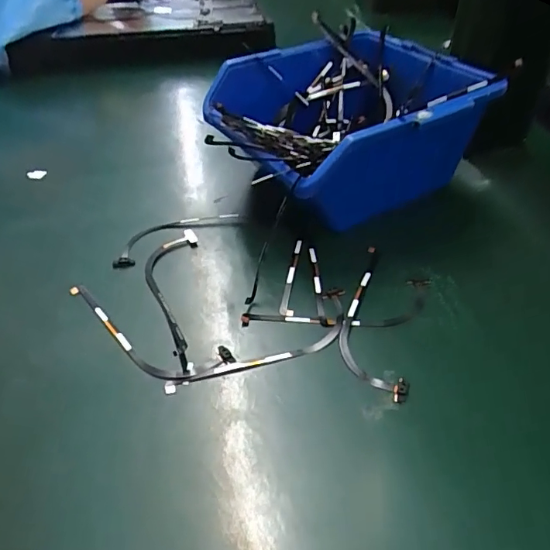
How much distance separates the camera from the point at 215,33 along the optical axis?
0.460 meters

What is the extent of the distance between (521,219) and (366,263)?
0.116m

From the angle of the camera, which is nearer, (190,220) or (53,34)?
(190,220)

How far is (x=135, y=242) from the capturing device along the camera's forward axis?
0.257 metres

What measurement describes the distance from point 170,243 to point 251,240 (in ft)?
0.137

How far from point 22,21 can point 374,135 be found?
0.379 metres

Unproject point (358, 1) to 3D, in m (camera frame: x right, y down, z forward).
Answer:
(0.114, -0.374, 0.678)

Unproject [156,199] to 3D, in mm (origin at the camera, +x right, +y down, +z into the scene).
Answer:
(-68, -43, 285)

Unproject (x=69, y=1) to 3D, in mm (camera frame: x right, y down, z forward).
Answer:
(-194, -258, 467)

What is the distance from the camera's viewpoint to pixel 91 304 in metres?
0.224

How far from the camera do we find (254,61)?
0.281 metres

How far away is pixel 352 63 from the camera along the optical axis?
12.22 inches

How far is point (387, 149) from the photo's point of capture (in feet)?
0.731

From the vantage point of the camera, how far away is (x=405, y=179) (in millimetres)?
250

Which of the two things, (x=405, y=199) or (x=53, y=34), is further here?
(x=53, y=34)

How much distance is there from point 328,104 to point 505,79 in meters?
0.101

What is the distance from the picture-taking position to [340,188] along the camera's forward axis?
230 millimetres

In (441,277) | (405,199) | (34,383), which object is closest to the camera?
(34,383)

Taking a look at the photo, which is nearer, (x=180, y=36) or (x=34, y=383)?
(x=34, y=383)

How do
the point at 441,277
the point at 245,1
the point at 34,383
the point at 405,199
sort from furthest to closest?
1. the point at 245,1
2. the point at 405,199
3. the point at 441,277
4. the point at 34,383

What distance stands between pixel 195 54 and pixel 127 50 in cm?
6.3

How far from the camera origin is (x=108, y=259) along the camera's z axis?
0.247 meters

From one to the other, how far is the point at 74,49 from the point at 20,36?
0.147 ft
